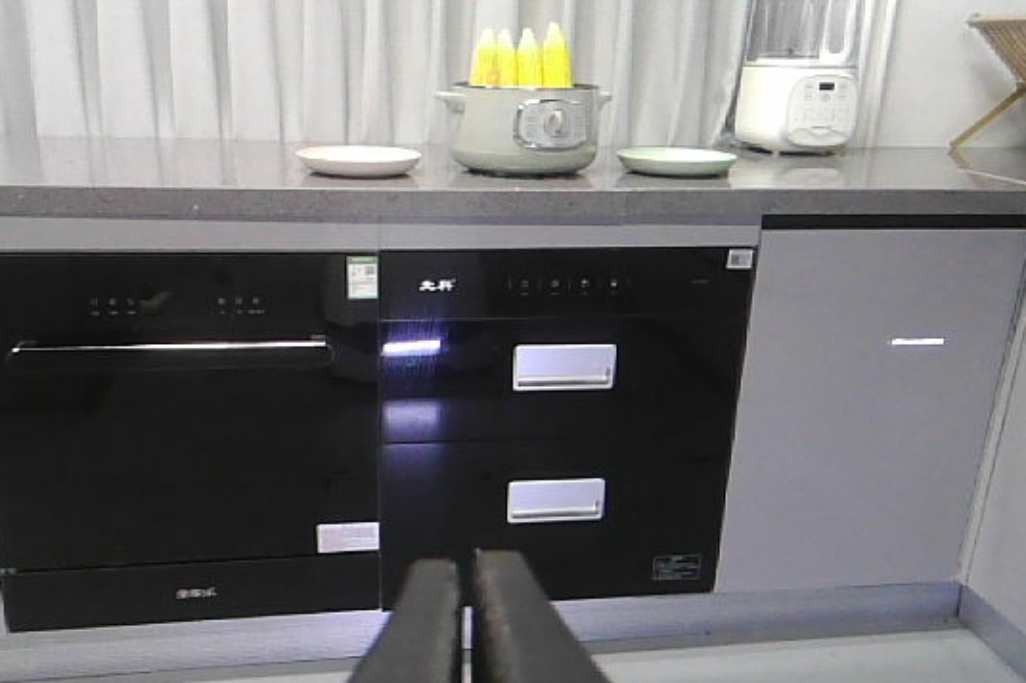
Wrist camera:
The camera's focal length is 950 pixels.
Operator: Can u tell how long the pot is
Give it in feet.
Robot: About 0.7 ft.
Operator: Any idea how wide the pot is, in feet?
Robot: About 0.4 ft.
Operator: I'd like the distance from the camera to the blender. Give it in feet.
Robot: About 6.1 ft.
